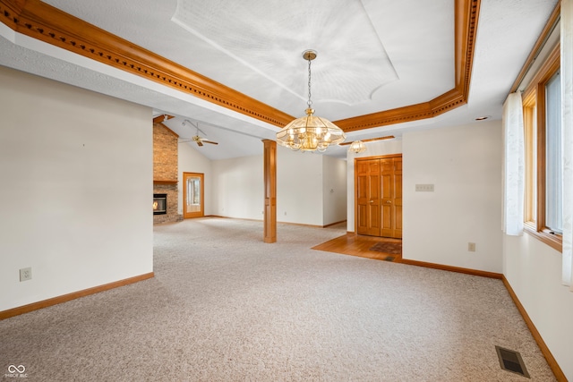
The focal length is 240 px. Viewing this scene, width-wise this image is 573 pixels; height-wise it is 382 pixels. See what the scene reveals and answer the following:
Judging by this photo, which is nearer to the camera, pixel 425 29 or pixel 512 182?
pixel 425 29

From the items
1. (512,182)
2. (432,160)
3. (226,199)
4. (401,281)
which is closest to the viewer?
(512,182)

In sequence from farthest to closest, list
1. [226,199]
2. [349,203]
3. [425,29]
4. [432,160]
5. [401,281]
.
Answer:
[226,199], [349,203], [432,160], [401,281], [425,29]

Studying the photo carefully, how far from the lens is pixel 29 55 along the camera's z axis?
6.48ft

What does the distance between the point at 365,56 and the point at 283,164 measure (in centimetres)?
637

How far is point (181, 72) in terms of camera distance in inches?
108

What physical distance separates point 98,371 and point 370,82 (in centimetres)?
381

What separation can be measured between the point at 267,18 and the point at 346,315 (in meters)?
2.79

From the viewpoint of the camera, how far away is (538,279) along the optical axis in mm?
2043

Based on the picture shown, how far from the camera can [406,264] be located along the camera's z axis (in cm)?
415

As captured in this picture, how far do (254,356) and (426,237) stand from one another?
3452 millimetres

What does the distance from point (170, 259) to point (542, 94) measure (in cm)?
524

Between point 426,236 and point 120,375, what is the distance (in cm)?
425

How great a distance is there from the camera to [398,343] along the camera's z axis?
197 cm

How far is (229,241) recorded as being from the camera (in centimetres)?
582

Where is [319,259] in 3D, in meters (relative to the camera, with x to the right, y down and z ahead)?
(0.58, 1.23, 4.36)

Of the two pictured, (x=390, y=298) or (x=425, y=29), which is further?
(x=390, y=298)

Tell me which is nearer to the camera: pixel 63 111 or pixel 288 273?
pixel 63 111

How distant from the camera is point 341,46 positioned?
7.68 ft

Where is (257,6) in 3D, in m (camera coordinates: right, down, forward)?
(-0.22, -1.40, 1.84)

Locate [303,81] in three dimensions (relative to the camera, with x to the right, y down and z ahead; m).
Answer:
(0.22, -1.39, 3.10)

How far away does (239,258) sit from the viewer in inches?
176

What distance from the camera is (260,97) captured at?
3.64 m
